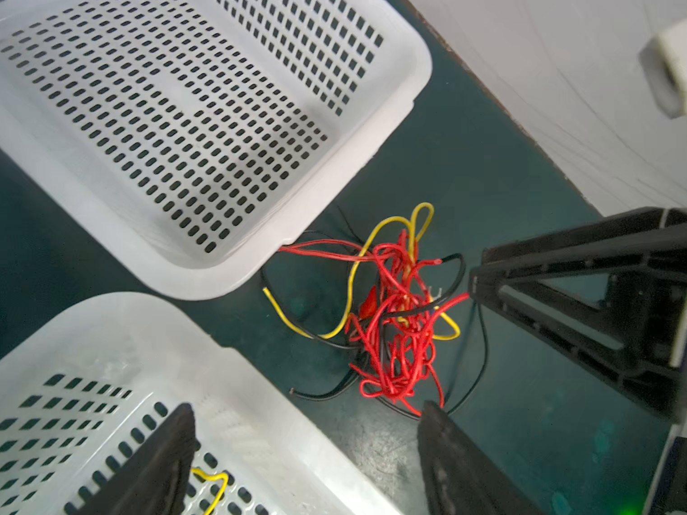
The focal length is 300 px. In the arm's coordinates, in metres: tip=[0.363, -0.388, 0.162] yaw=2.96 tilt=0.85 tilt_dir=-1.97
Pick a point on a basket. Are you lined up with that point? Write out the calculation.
Basket: pixel (191, 112)
Where the gripper would land if lowered straight down: (276, 408)
Error right in the picture ≈ -0.070 m
Error up in the picture ≈ 0.227 m
Picture right, in the arm's axes = (cos(yaw), sin(yaw)) = (cos(2.96), sin(2.96)) = (-0.984, 0.181)
Picture up, in the arm's axes = (-sin(yaw), cos(yaw)) = (-0.181, -0.984)
Move = error right × picture right + error up × picture up = -0.070 × (-0.984, 0.181) + 0.227 × (-0.181, -0.984) = (0.028, -0.236) m
Target = tip + move = (0.363, -0.388) + (0.028, -0.236) = (0.391, -0.624) m
Distance to move = √(0.028² + (-0.236)²) = 0.238 m
Lined up (within 0.02 m)? 0.238 ≥ 0.02, so no
